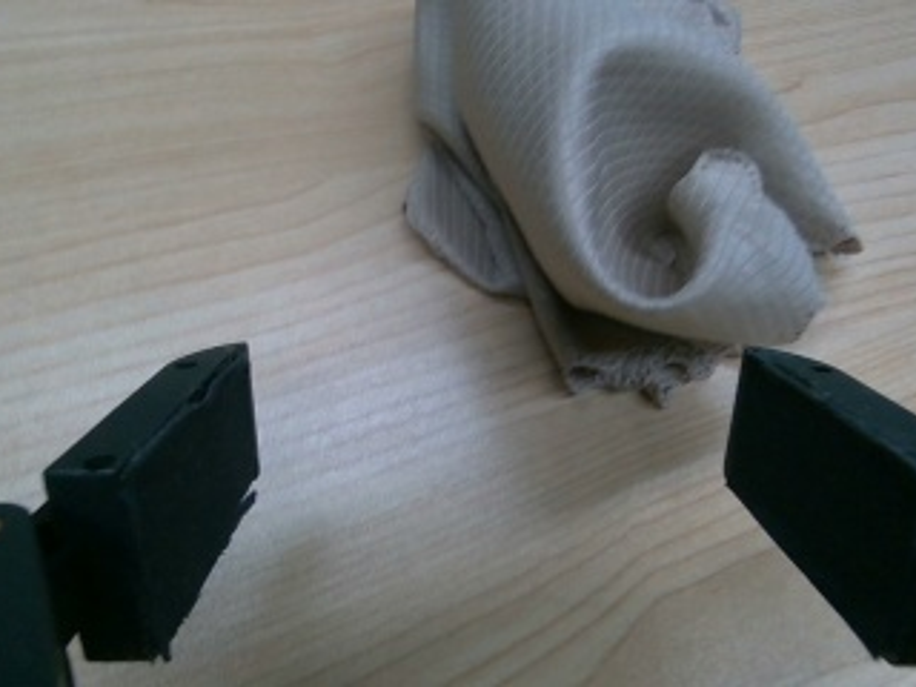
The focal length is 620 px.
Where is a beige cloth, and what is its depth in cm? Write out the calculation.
Pixel: (619, 196)
Endpoints: (407, 201), (837, 201)
Size in pixels = 837 - 407 = 430 px
Physical size: about 9.4 cm
Distance from the camera = focal length * physical size / size in pixels = 620 * 9.4 / 430 = 13.6 cm
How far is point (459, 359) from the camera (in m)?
0.138
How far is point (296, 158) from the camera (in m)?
0.167
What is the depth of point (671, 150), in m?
0.128
